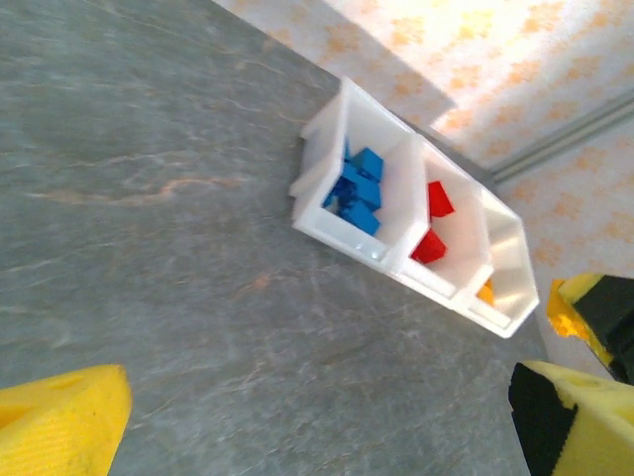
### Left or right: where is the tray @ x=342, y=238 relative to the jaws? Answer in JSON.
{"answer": "right"}

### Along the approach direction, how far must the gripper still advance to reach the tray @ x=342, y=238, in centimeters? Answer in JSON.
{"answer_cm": 27.9}

